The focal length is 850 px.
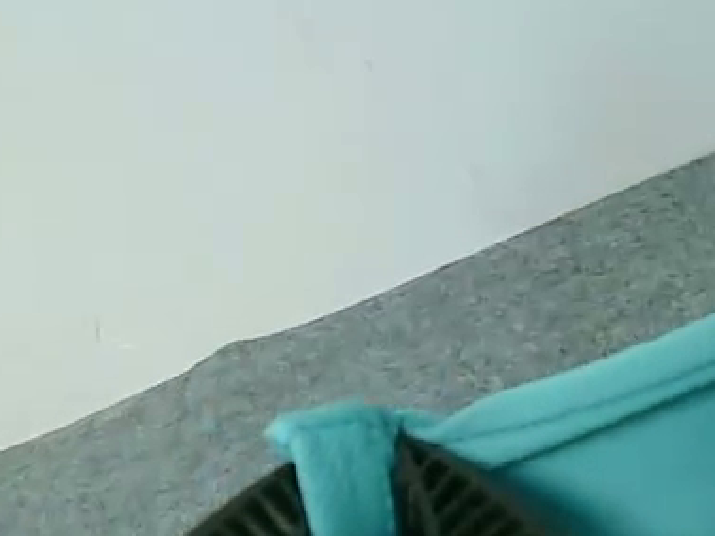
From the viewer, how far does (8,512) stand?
477 mm

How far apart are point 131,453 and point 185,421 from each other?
0.112 ft

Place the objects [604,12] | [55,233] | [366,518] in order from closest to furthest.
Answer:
[366,518]
[604,12]
[55,233]

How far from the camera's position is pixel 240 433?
447mm

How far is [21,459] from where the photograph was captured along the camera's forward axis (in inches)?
19.94

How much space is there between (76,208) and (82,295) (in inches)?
2.12

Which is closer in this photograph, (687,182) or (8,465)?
(687,182)

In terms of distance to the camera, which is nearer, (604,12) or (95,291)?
(604,12)

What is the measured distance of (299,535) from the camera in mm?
108

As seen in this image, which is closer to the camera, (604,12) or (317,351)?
(604,12)

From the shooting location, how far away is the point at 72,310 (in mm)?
486

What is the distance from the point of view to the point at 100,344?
1.640 ft

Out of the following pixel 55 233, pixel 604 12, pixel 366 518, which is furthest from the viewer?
pixel 55 233

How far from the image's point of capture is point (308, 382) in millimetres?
455

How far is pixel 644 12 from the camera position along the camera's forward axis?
1.355 ft

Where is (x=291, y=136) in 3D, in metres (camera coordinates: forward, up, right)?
(0.439, 0.066, -0.033)

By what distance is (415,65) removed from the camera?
1.391ft

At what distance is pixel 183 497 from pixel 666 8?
13.28 inches

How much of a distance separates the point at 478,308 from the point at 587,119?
0.373ft

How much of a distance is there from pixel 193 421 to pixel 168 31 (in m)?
0.202

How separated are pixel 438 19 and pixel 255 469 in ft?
0.773

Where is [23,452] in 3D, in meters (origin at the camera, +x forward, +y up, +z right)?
(0.512, -0.108, -0.195)

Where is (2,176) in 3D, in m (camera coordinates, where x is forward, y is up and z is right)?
(0.442, 0.045, -0.175)
